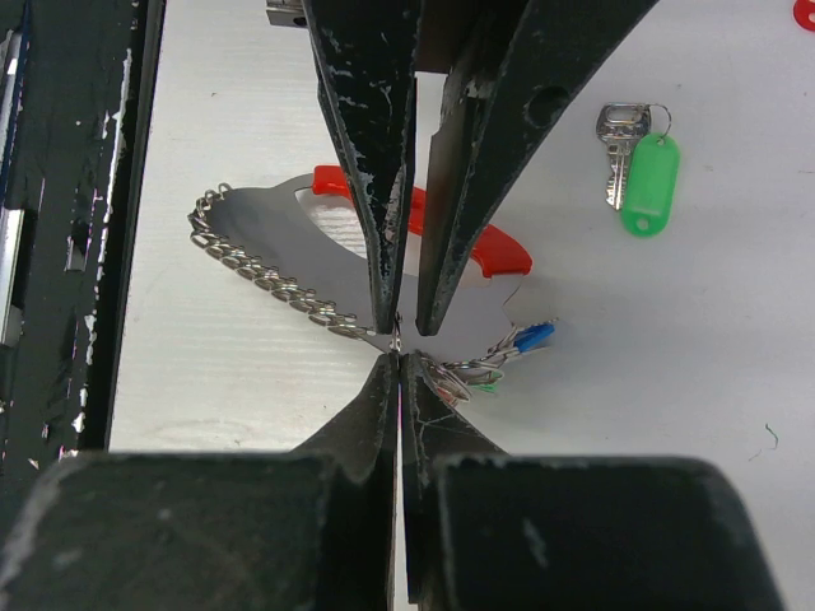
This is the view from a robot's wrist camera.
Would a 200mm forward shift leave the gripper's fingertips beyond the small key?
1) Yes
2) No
1)
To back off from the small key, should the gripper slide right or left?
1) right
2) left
2)
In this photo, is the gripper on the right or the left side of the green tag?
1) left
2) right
1)
